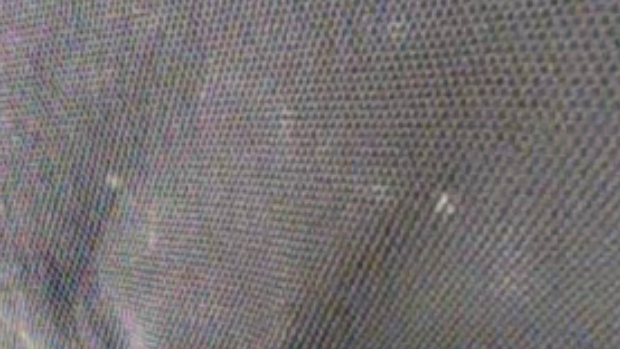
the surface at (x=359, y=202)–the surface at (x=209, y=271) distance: 0.03 m
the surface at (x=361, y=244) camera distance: 0.09 m
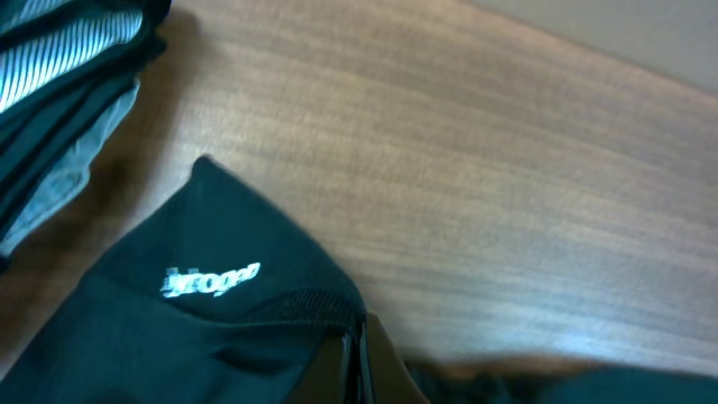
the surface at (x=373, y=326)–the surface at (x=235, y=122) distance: 0.17 m
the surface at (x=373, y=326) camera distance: 0.08 m
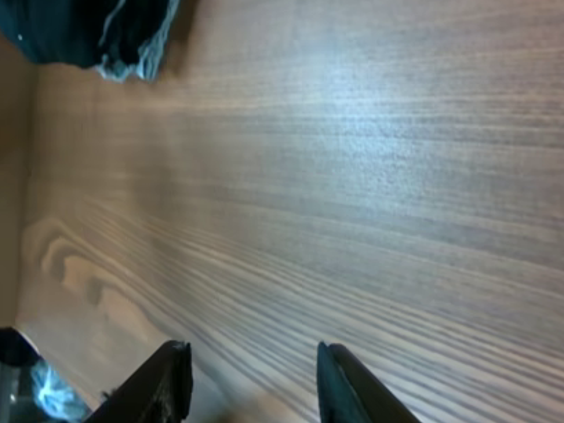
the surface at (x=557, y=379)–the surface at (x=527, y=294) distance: 0.05 m
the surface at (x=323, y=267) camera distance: 0.35 m
